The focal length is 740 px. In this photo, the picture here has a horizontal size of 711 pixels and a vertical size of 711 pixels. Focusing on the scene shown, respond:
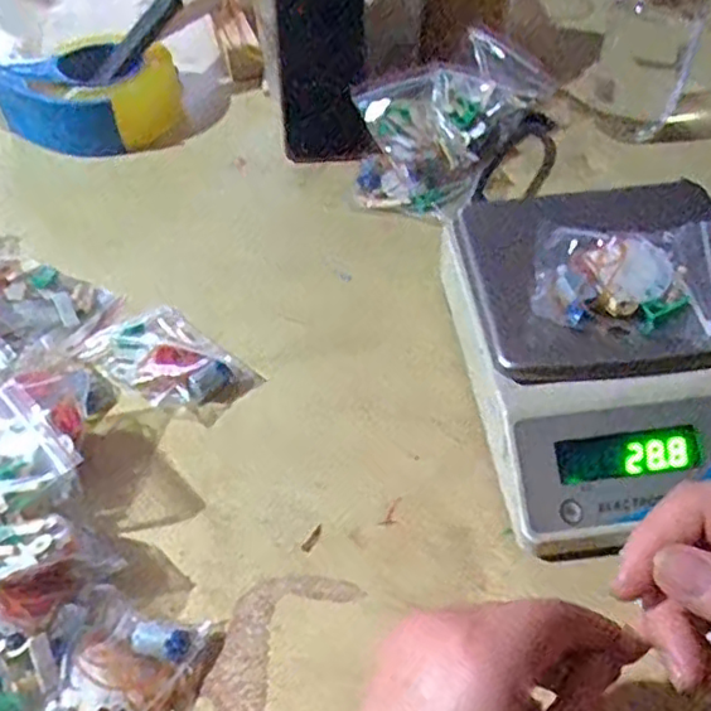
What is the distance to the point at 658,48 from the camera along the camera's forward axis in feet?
2.052

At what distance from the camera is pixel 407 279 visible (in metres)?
0.572

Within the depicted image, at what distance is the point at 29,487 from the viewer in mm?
416

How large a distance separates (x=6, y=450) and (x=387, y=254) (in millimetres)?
312

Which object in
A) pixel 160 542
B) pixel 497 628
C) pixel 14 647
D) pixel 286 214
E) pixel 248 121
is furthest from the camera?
pixel 248 121

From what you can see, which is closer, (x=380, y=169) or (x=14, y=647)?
(x=14, y=647)

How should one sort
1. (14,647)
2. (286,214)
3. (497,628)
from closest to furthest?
(497,628) → (14,647) → (286,214)

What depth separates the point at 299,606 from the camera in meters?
0.411

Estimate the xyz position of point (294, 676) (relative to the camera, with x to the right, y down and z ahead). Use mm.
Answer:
(-32, 168, 386)

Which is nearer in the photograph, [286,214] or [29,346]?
[29,346]

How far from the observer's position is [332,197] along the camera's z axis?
64.4 cm

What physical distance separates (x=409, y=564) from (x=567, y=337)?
0.531 feet

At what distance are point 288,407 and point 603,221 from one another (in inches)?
9.29

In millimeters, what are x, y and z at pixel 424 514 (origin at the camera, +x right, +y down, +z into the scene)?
(41, 96, 445)

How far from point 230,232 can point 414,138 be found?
6.89 inches

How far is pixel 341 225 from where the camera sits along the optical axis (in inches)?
24.24

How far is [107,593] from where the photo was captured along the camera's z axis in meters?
0.402

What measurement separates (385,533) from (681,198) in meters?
0.278

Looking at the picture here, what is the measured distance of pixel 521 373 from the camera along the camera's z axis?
0.430m

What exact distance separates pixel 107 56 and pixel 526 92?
40.0cm

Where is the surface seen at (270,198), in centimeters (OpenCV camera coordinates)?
(-7.4, -13.7, 64.5)

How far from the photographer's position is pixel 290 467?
1.539 ft

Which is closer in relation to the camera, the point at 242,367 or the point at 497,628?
the point at 497,628
